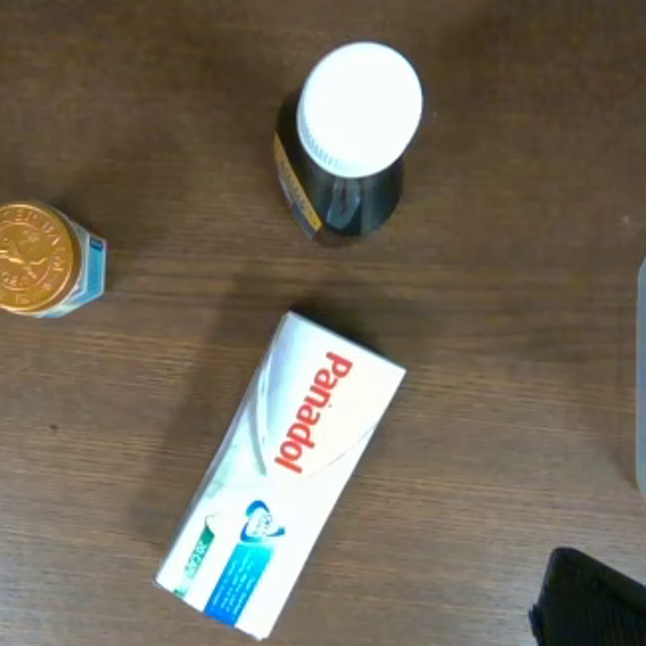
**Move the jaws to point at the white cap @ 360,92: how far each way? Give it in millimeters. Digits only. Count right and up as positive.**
32, 61

